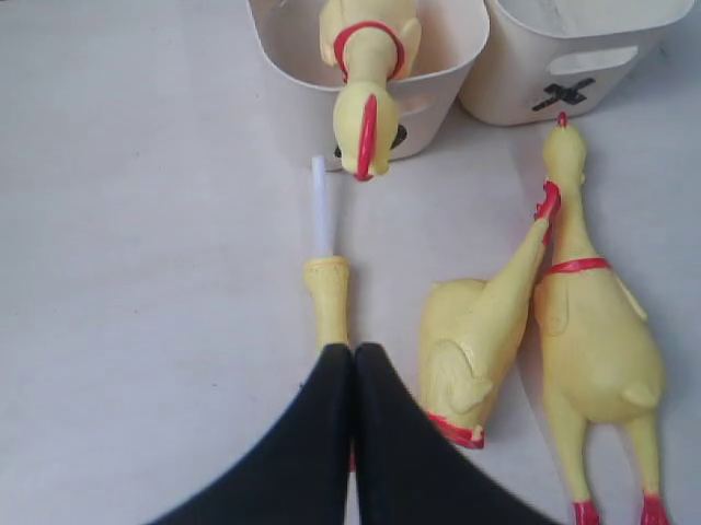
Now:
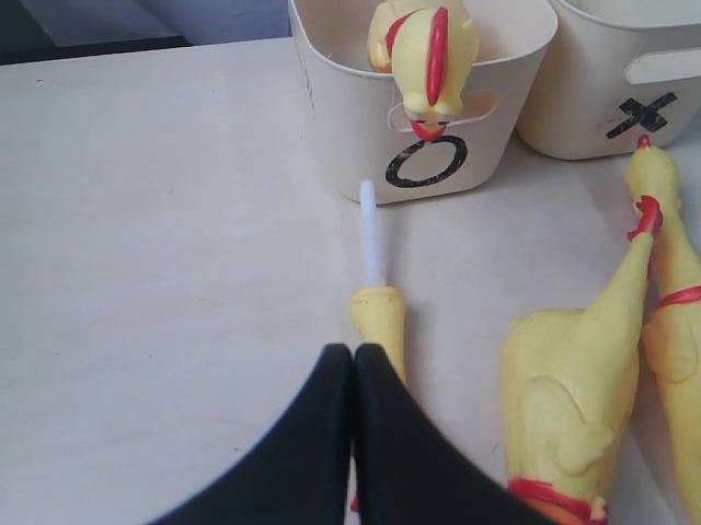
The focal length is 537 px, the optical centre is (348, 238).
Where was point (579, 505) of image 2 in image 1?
[464, 432]
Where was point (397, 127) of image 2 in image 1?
hidden
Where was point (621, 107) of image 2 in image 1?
[545, 90]
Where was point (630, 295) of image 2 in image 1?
[521, 274]
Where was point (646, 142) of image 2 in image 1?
[563, 122]
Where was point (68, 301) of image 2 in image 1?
[60, 262]
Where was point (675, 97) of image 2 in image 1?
[593, 81]
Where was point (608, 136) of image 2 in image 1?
[534, 109]
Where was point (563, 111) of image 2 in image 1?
[495, 91]
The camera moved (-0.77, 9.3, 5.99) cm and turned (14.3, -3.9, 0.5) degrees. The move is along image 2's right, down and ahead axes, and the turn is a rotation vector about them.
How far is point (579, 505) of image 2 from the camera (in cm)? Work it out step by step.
Match in image 1: (464, 432)
Lens distortion: small
Without the rotation = (464, 432) rotated by (-14.3, 3.9, -0.5) degrees = (525, 607)
Disparity in y = 607 - 505 = 102 px
Pixels from centre = 607 - 238 = 369 px
Depth = (focal length * move down - pixels from centre * move ahead) / disparity = (537 * 9.3 - 369 * 5.99) / 102 = (4994.1 - 2210.31) / 102 = 2783.79 / 102 = 27.3 cm
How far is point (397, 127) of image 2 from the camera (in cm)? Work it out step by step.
Match in image 1: hidden, so can't triangulate
Depth ~ 37.4 cm
